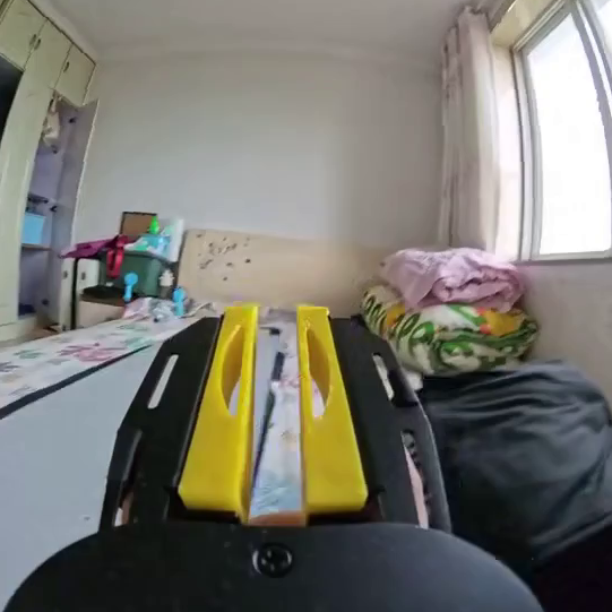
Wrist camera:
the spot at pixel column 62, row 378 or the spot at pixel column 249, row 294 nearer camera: the spot at pixel column 62, row 378
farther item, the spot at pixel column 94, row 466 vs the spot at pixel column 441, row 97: the spot at pixel column 441, row 97
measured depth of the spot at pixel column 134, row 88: 11.5 ft
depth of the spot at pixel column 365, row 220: 12.1 ft
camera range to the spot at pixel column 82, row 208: 11.5 ft
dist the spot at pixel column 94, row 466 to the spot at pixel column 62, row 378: 1.9 ft
